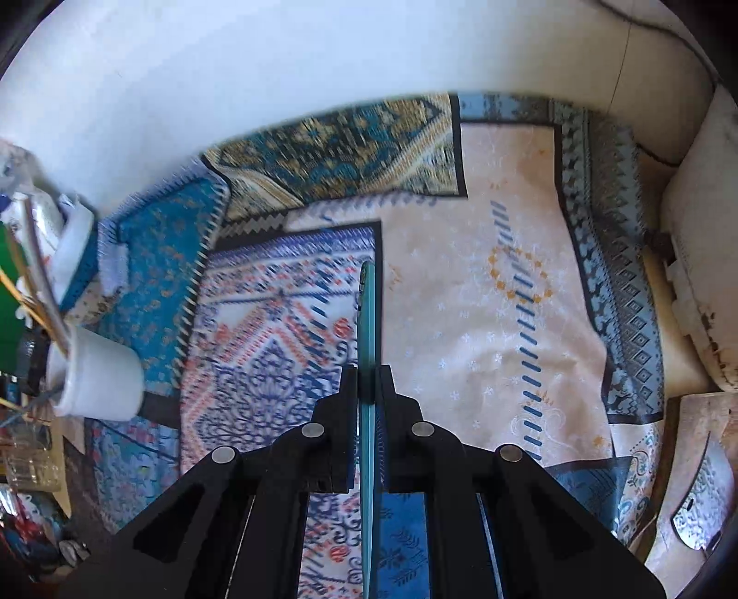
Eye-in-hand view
### Less than 8 cm between the lens and the point at (518, 432)? (yes/no)
No

### From where this photo was taken, how far away is the point at (118, 333)?
Estimated at 25.3 cm.

### please estimate depth for the point at (594, 327)
Its depth is about 15.8 cm.

### From this vantage point, how far off is the point at (150, 258)?
Depth: 28.0 cm.

### For the log: distance between the point at (389, 362) and the point at (520, 316)?
About 9.5 cm.

